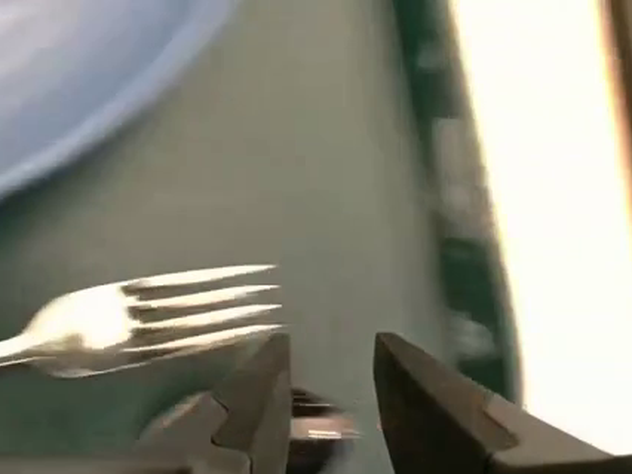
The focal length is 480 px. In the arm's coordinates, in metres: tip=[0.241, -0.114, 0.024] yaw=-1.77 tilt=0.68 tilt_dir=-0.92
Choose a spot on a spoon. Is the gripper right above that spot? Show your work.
Spoon: at (315, 425)
Going straight down, the gripper lands at: (262, 346)
Gap right in the picture ≈ 0.007 m
Gap up in the picture ≈ -0.020 m
Picture right, in the arm's axes = (cos(yaw), sin(yaw)) = (cos(-1.77), sin(-1.77)) = (-0.198, -0.980)
Picture up, in the arm's axes = (-sin(yaw), cos(yaw)) = (0.980, -0.198)
Move = gap right · picture right + gap up · picture up = 0.007 · (-0.198, -0.980) + (-0.020) · (0.980, -0.198) = (-0.021, -0.003) m
Goal = tip + move = (0.241, -0.114) + (-0.021, -0.003) = (0.220, -0.117) m
Distance to move = √((-0.021)² + (-0.003)²) = 0.021 m
Lined up (within 0.02 m)? 0.021 ≥ 0.02, so no
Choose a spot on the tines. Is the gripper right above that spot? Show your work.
Tines: at (180, 303)
Going straight down, the gripper lands at: (262, 346)
Gap right in the picture ≈ -0.025 m
Gap up in the picture ≈ 0.012 m
Picture right, in the arm's axes = (cos(yaw), sin(yaw)) = (cos(-1.77), sin(-1.77)) = (-0.198, -0.980)
Picture up, in the arm's axes = (-sin(yaw), cos(yaw)) = (0.980, -0.198)
Move = gap right · picture right + gap up · picture up = -0.025 · (-0.198, -0.980) + 0.012 · (0.980, -0.198) = (0.017, 0.022) m
Goal = tip + move = (0.241, -0.114) + (0.017, 0.022) = (0.258, -0.092) m
Distance to move = √(0.017² + 0.022²) = 0.028 m
Lined up (within 0.02 m)? 0.028 ≥ 0.02, so no
